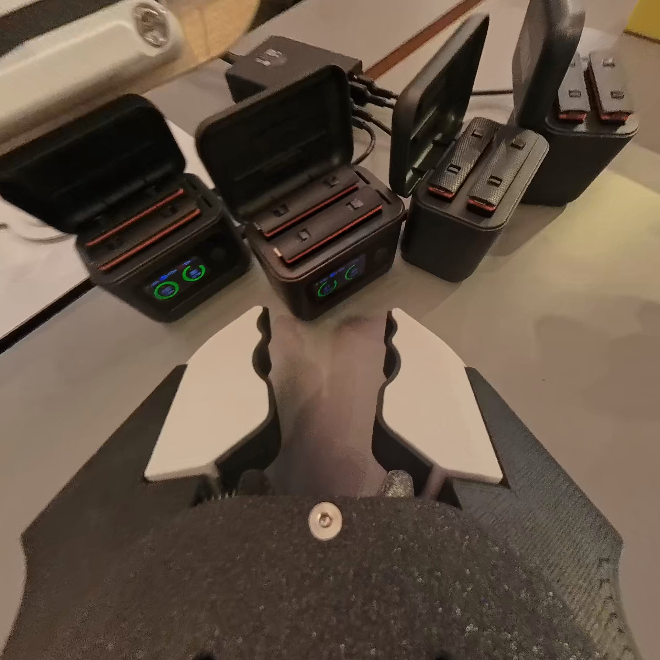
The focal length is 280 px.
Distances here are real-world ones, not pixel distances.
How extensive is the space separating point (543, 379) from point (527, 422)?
2.6cm

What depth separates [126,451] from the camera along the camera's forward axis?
2.50 inches

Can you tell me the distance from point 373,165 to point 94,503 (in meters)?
0.247

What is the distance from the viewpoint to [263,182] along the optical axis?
14.4cm

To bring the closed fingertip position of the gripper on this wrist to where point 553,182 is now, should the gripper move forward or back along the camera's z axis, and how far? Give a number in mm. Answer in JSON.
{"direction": "forward", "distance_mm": 30}

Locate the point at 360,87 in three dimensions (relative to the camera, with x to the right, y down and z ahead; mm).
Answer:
(25, -199, 228)

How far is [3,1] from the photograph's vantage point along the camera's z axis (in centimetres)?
9.4

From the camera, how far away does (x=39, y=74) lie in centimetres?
9.6

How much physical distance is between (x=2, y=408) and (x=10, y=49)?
18.0cm

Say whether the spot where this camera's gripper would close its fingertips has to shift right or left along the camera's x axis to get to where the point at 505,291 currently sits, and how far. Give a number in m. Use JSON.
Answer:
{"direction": "right", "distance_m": 0.109}

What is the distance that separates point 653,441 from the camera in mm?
133

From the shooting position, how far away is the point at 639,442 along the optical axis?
133mm

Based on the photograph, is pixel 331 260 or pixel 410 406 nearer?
pixel 410 406

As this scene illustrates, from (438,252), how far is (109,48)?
164 millimetres

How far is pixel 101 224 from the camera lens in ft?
0.465

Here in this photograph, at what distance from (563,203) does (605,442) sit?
0.150 metres

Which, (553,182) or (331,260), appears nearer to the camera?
(331,260)

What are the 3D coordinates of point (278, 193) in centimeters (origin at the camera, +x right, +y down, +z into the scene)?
(-2.8, -7.4, 14.9)

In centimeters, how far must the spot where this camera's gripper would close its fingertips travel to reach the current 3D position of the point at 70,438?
16.1

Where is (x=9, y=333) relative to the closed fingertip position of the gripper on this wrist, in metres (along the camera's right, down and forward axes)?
(-0.215, 0.012, 0.043)

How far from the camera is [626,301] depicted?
0.527 feet

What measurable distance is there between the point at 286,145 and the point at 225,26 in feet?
0.198

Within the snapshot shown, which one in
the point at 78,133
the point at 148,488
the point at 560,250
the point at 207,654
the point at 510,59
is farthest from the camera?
the point at 510,59

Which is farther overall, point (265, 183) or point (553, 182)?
point (553, 182)

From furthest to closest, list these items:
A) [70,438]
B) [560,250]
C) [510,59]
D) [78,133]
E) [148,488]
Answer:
[510,59] → [560,250] → [70,438] → [78,133] → [148,488]

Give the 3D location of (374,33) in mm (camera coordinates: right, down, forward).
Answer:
(47, -315, 294)

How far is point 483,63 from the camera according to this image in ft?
0.848
